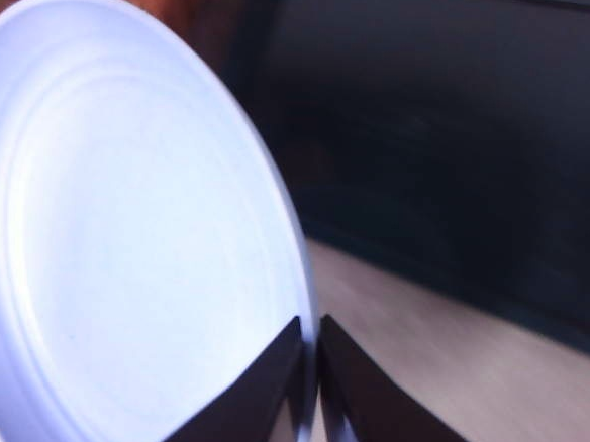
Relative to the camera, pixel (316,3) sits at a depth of 28.1cm.
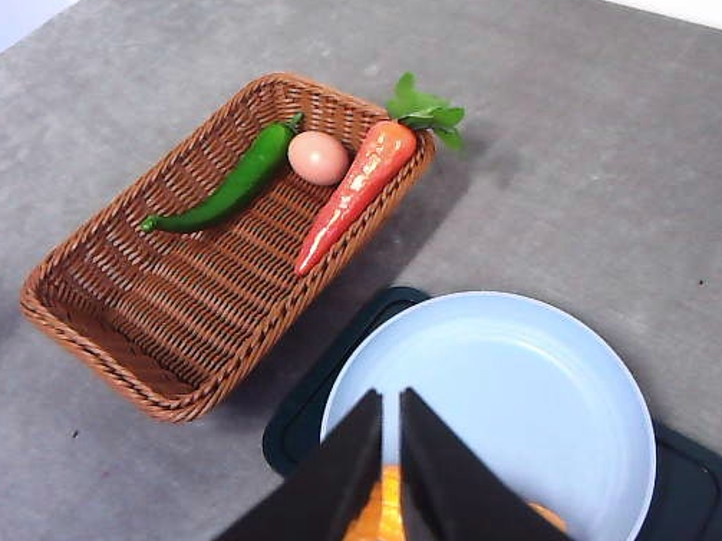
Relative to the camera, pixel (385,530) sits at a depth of 37.3cm.
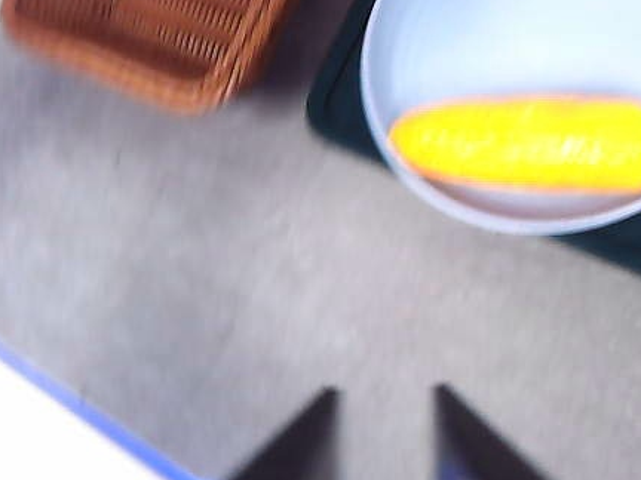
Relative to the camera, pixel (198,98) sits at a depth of 37.0cm.
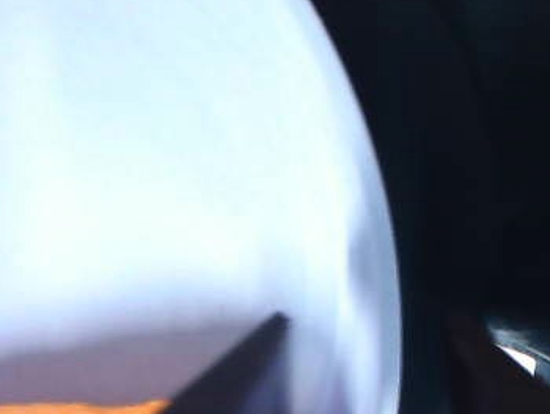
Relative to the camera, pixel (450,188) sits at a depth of 13.1cm.
